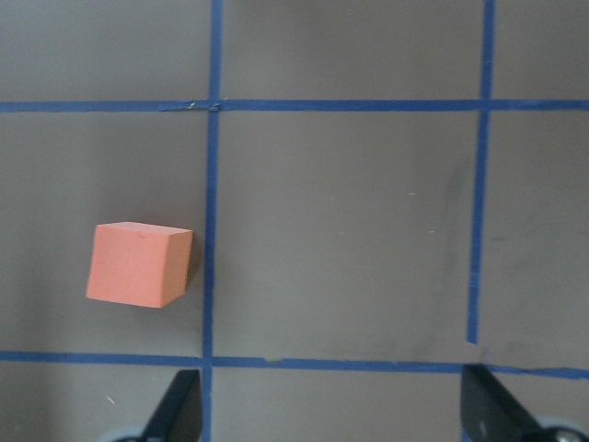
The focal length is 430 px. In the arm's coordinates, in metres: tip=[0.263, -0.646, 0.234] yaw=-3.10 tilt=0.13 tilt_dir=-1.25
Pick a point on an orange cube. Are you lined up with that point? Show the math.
Orange cube: at (140, 260)
Where the gripper would land: (321, 290)
Error right in the image ≈ -0.144 m
Error up in the image ≈ 0.035 m
Image right, in the arm's axes = (cos(yaw), sin(yaw)) = (cos(-3.10), sin(-3.10)) = (-0.999, -0.042)
Image up, in the arm's axes = (-sin(yaw), cos(yaw)) = (0.042, -0.999)
Move = error right × image right + error up × image up = -0.144 × (-0.999, -0.042) + 0.035 × (0.042, -0.999) = (0.145, -0.029) m
Goal = tip + move = (0.263, -0.646) + (0.145, -0.029) = (0.408, -0.675) m
Distance to move = √(0.145² + (-0.029)²) = 0.148 m
Lined up (within 0.02 m)? 0.148 ≥ 0.02, so no
